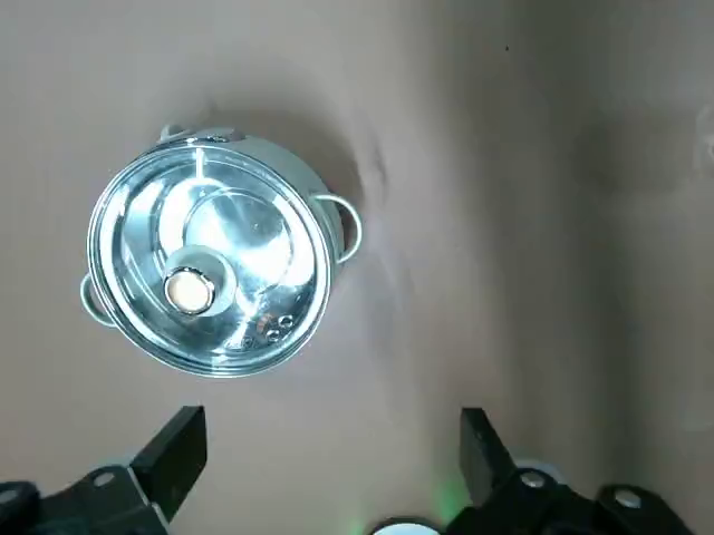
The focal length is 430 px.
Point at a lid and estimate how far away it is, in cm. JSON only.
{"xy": [209, 261], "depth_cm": 40.1}
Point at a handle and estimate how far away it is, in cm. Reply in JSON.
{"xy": [320, 197], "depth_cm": 45.2}
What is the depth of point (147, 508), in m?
0.080
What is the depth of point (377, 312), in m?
0.584
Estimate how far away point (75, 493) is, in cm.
9.2
